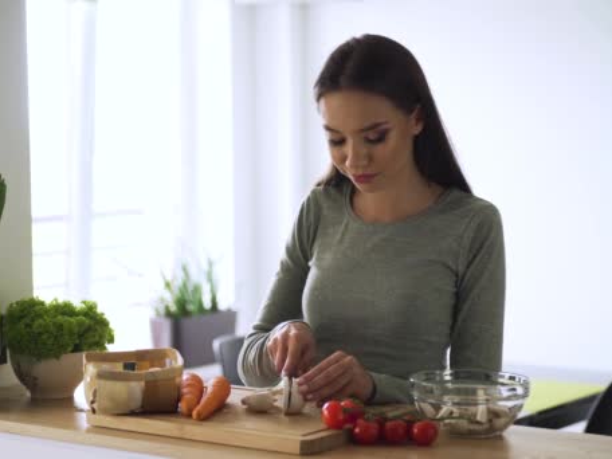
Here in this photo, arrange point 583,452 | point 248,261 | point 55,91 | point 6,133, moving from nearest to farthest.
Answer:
point 583,452 < point 6,133 < point 55,91 < point 248,261

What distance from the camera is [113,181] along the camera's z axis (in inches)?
241

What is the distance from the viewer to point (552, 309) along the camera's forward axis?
5.78 metres

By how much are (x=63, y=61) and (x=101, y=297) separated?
4.26ft

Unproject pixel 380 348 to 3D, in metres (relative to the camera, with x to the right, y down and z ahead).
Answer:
(0.14, 0.22, 2.05)

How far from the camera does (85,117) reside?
5.65 m

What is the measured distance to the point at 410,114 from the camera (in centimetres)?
203

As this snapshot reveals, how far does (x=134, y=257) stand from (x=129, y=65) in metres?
1.08

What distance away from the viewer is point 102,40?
5963mm

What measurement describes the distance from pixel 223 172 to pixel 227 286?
69 centimetres

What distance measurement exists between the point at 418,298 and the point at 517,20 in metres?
4.06

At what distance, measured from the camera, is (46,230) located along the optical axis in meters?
5.76

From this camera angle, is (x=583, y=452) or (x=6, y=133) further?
(x=6, y=133)

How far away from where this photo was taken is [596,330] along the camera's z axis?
5.63m

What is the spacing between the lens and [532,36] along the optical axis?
575 cm

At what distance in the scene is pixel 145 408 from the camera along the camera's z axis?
6.30 ft

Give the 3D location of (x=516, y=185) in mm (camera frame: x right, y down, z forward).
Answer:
(1096, -228, 5858)

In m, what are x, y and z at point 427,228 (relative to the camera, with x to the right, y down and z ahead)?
(0.22, 0.00, 2.04)

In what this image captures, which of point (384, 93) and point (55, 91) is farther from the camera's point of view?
point (55, 91)

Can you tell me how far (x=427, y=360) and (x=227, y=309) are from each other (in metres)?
3.95

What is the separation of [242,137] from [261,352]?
15.5ft

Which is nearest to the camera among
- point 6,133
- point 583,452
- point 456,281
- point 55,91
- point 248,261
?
point 583,452

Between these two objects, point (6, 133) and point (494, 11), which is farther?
point (494, 11)
